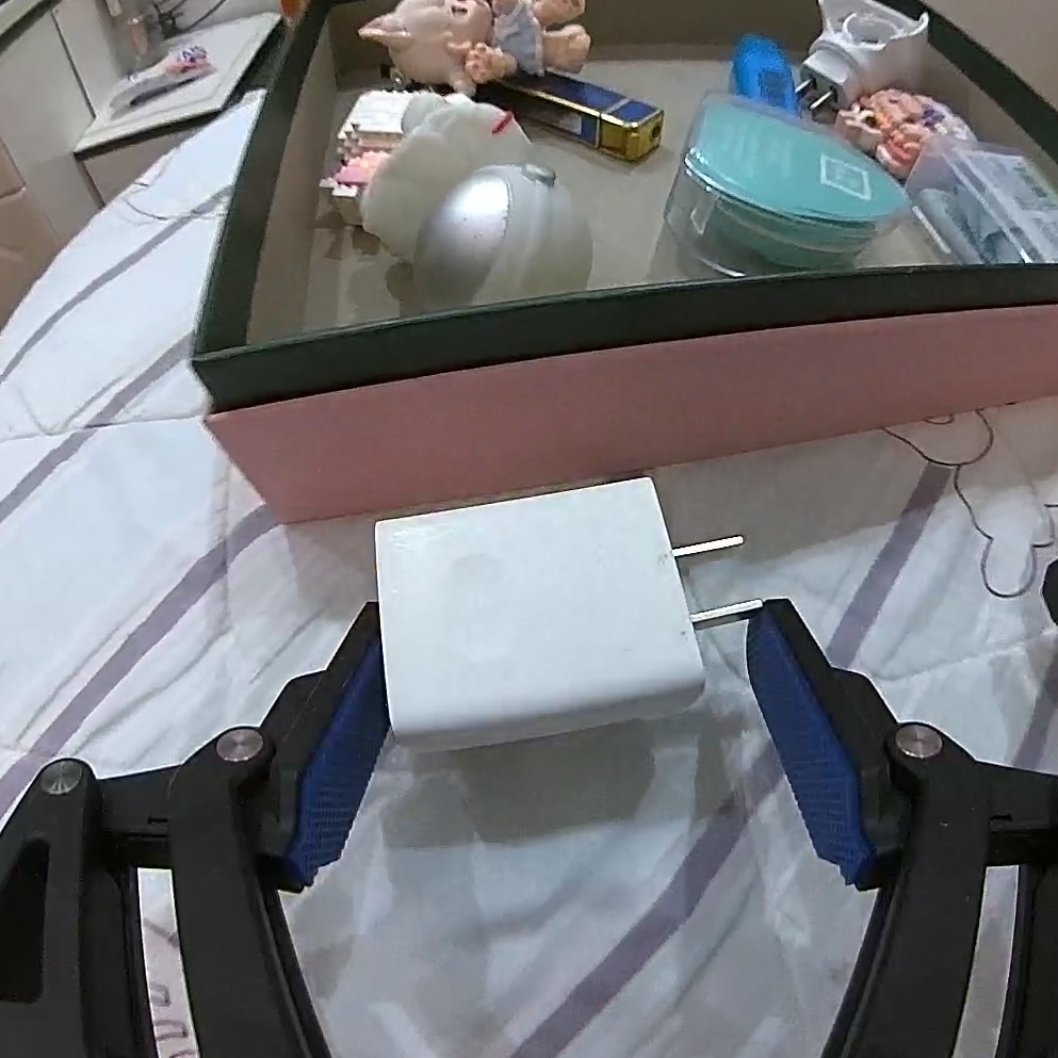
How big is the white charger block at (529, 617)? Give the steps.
Physical size ≈ 4.8 cm
Opposite edges: (383, 641), (683, 592)
Size in pixels = √((683 − 383)² + (641 − 592)²) = 304 px
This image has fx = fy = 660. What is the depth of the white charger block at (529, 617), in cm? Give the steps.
Distance = focal length × physical size ÷ size in pixels = 660 × 4.8 ÷ 304 = 10.4 cm
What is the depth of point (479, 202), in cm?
13.9
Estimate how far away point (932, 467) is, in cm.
16.0
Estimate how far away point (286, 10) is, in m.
0.852
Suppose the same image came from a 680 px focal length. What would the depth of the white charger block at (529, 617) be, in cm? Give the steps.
Distance = focal length × physical size ÷ size in pixels = 680 × 4.8 ÷ 304 = 10.7 cm
